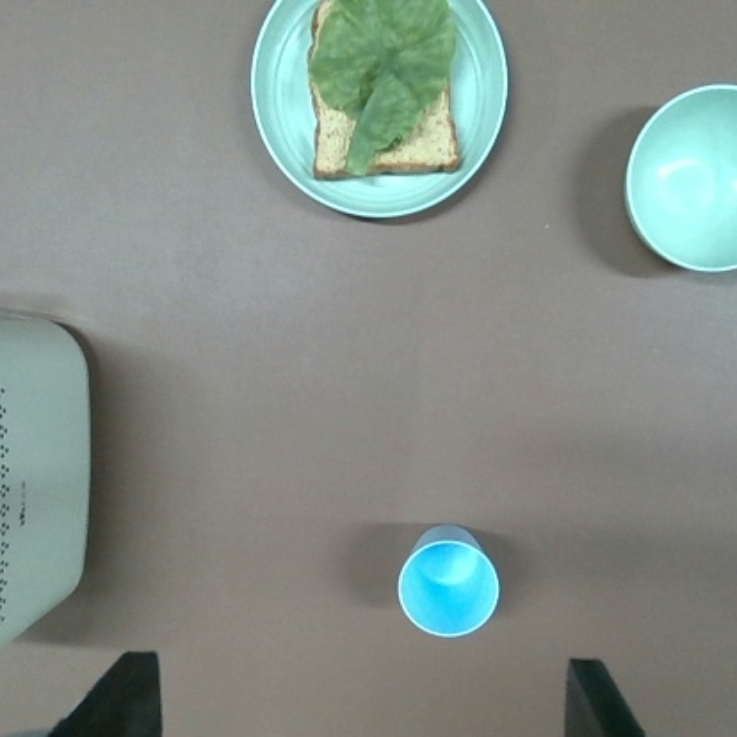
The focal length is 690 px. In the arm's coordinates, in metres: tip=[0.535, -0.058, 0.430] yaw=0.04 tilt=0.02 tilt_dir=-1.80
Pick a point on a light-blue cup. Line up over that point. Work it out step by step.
Light-blue cup: at (447, 579)
Spot straight below the gripper: (398, 454)
Gap right in the picture: about 0.040 m
Gap up in the picture: about -0.109 m
Picture right, in the arm's axes = (cos(yaw), sin(yaw)) = (cos(0.04), sin(0.04)) = (0.999, 0.040)
Picture up, in the arm's axes = (-sin(yaw), cos(yaw)) = (-0.040, 0.999)
Move = gap right * picture right + gap up * picture up = 0.040 * (0.999, 0.040) + (-0.109) * (-0.040, 0.999) = (0.044, -0.107) m
Goal = tip + move = (0.535, -0.058) + (0.044, -0.107) = (0.579, -0.165) m
Length of the move = sqrt(0.044^2 + (-0.107)^2) = 0.116 m
Lined up before the move (within 0.02 m)? 0.116 >= 0.02, so no
